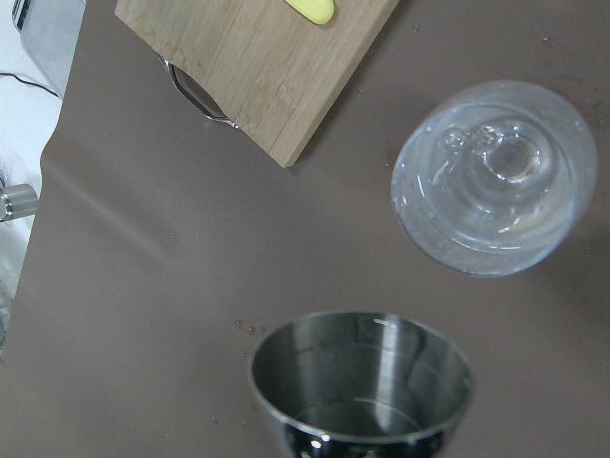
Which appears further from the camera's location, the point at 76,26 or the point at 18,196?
the point at 18,196

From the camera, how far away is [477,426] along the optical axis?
40.3 centimetres

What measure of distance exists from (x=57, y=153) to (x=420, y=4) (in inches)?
18.47

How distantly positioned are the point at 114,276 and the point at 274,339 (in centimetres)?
42.0

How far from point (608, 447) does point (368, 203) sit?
265 mm

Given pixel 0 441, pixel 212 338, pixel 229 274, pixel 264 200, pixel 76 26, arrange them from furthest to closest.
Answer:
pixel 0 441
pixel 76 26
pixel 212 338
pixel 229 274
pixel 264 200

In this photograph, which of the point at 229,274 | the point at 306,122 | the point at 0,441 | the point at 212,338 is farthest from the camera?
the point at 0,441

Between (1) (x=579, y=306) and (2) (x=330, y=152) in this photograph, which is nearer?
(1) (x=579, y=306)

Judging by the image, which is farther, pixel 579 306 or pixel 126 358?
pixel 126 358

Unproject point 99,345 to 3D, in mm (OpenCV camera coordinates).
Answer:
(-291, 165, 662)

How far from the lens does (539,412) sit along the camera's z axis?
37.3 cm

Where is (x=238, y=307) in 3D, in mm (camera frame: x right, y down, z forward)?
(-72, 86, 508)

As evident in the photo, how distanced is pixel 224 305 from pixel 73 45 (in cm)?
41.1

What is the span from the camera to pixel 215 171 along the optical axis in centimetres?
47.3

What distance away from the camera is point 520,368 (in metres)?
0.372

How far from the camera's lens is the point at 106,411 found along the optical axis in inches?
27.53

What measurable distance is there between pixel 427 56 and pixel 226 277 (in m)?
0.299

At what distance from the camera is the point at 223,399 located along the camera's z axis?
561 mm

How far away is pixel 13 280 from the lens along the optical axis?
0.820 metres

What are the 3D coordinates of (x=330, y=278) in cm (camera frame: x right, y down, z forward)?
(2.4, 4.7, 43.9)

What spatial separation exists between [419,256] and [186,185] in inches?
10.12

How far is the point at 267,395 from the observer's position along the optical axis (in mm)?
236

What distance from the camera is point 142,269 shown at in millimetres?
570
